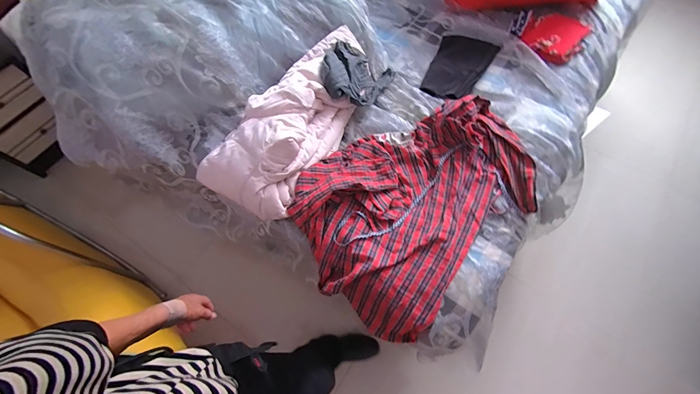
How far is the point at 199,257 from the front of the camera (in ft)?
4.38

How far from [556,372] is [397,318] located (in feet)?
2.78

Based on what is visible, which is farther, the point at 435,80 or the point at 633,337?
the point at 633,337

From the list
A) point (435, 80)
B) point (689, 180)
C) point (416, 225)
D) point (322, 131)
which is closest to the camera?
point (416, 225)

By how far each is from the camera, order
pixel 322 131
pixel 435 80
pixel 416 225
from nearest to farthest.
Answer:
pixel 416 225 → pixel 322 131 → pixel 435 80

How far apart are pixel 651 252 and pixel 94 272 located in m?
2.13

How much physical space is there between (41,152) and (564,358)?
2437 mm

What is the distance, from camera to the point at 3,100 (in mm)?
1224

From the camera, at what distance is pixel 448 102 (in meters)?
0.86

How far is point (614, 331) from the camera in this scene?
1080 millimetres

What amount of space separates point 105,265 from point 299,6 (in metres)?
1.16

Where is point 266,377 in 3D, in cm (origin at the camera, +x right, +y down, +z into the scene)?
(-14.3, 30.9, 50.8)

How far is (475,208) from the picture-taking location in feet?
2.45

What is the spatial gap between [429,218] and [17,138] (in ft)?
5.92

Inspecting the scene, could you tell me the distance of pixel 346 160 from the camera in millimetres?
846

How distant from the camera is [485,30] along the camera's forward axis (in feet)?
3.36

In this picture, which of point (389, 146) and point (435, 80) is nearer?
point (389, 146)

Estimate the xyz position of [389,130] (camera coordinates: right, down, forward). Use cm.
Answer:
(11.8, -19.9, 88.2)

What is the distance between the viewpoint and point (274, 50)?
0.90 m

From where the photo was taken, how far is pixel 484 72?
38.61 inches

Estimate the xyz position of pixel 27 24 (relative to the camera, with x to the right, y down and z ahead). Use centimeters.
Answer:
(-106.5, -57.0, 98.1)

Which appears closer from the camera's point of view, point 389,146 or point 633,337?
point 389,146

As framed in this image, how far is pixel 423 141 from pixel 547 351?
0.98 m
